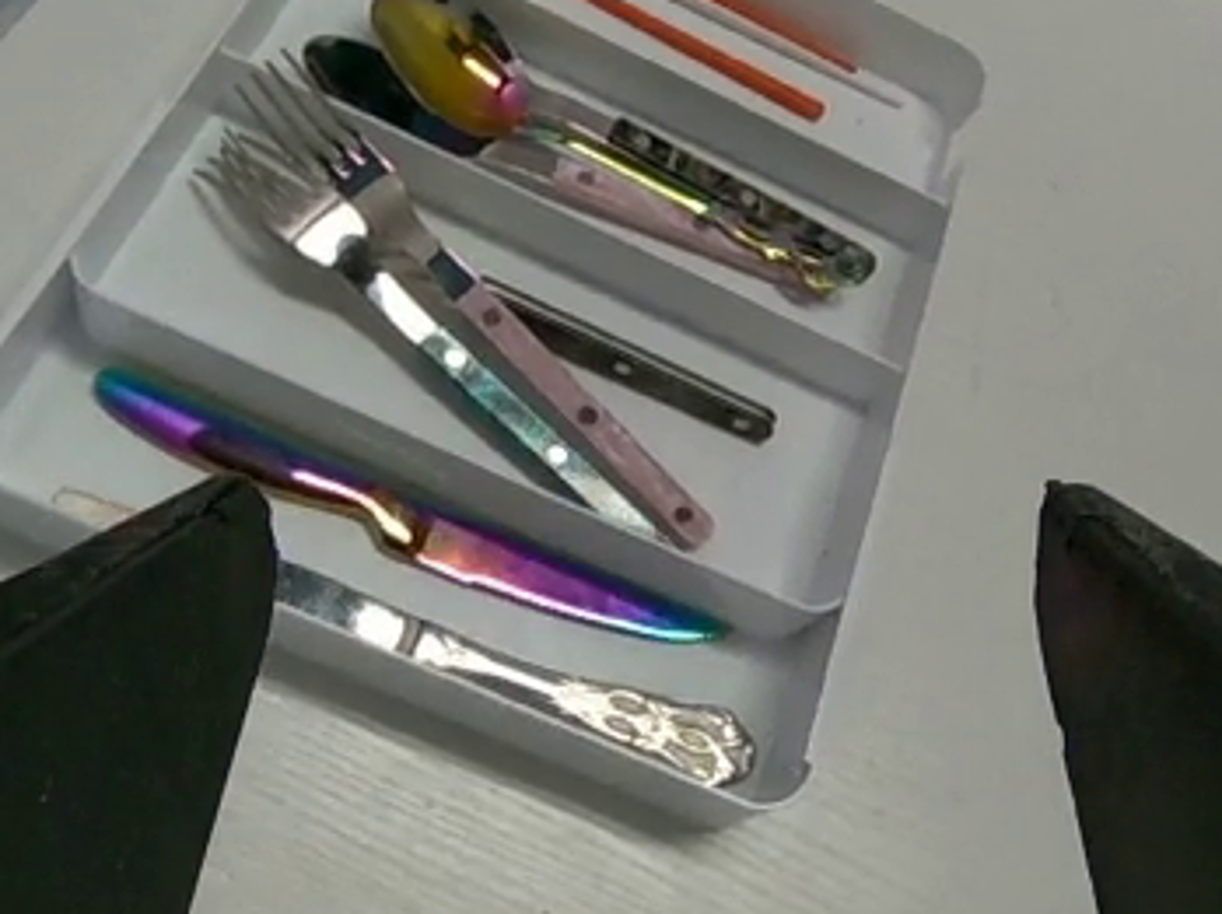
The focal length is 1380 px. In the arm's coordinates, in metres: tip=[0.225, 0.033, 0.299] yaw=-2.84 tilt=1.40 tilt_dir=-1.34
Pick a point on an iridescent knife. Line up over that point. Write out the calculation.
Iridescent knife: pixel (159, 411)
Going straight down, the gripper lands at: (332, 876)
Error right in the picture ≈ -0.072 m
Error up in the picture ≈ 0.133 m
Picture right, in the arm's axes = (cos(yaw), sin(yaw)) = (cos(-2.84), sin(-2.84)) = (-0.955, -0.297)
Picture up, in the arm's axes = (-sin(yaw), cos(yaw)) = (0.297, -0.955)
Move = error right × picture right + error up × picture up = -0.072 × (-0.955, -0.297) + 0.133 × (0.297, -0.955) = (0.108, -0.106) m
Target = tip + move = (0.225, 0.033) + (0.108, -0.106) = (0.333, -0.073) m
Distance to move = √(0.108² + (-0.106)²) = 0.151 m
Already lined up (within 0.02 m)? 0.151 ≥ 0.02, so no
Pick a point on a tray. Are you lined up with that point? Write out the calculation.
Tray: pixel (145, 285)
Going straight down, the gripper lands at: (332, 876)
Error right in the picture ≈ -0.083 m
Error up in the picture ≈ 0.177 m
Picture right, in the arm's axes = (cos(yaw), sin(yaw)) = (cos(-2.84), sin(-2.84)) = (-0.955, -0.297)
Picture up, in the arm's axes = (-sin(yaw), cos(yaw)) = (0.297, -0.955)
Move = error right × picture right + error up × picture up = -0.083 × (-0.955, -0.297) + 0.177 × (0.297, -0.955) = (0.132, -0.144) m
Target = tip + move = (0.225, 0.033) + (0.132, -0.144) = (0.357, -0.111) m
Distance to move = √(0.132² + (-0.144)²) = 0.195 m
Lined up (within 0.02 m)? 0.195 ≥ 0.02, so no
